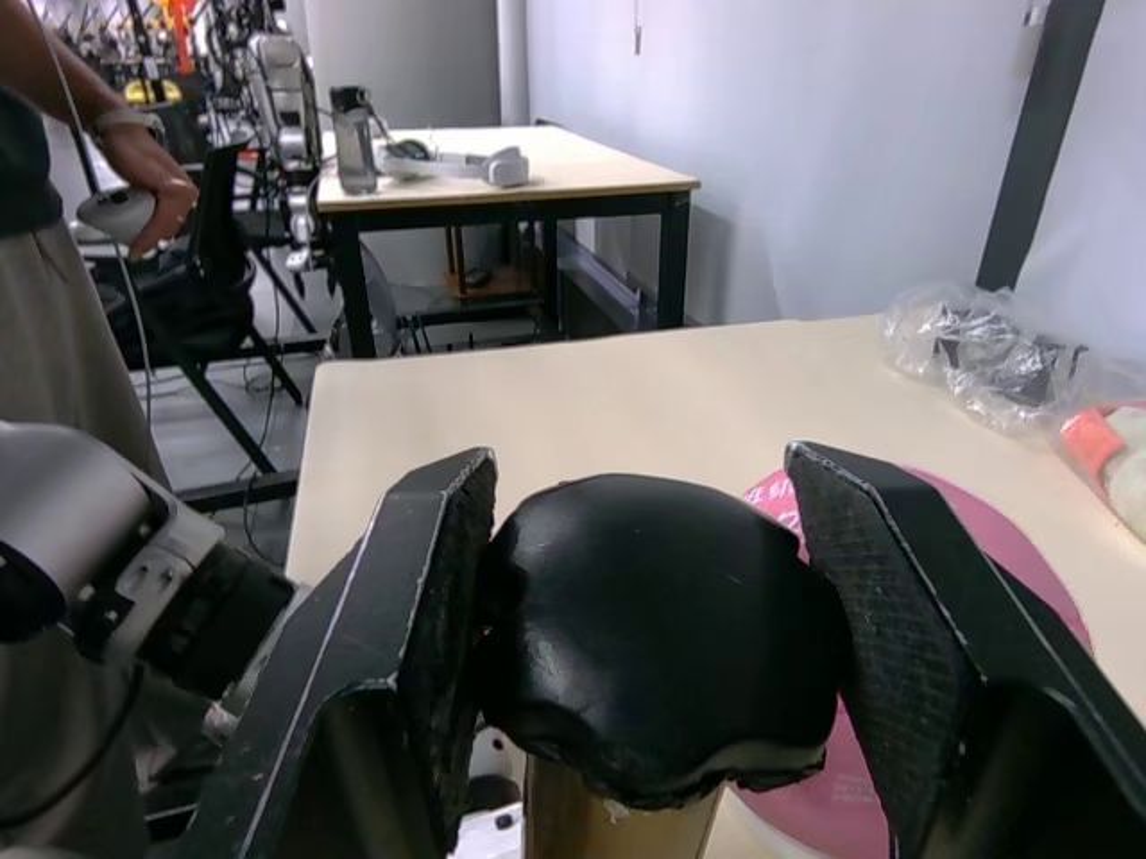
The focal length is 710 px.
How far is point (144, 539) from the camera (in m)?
0.301
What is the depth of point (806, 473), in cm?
9.3
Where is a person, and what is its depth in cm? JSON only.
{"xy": [63, 306], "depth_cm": 75.5}
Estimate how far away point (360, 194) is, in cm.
129.7
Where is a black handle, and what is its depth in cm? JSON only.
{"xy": [654, 636], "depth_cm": 7.0}
